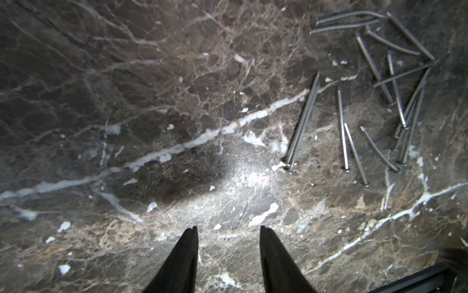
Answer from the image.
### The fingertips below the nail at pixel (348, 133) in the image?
Yes.

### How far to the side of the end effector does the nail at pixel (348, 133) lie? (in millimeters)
Right by 109 mm.

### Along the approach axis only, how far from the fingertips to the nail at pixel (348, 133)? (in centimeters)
7.6 cm.

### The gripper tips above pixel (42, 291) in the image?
Yes.

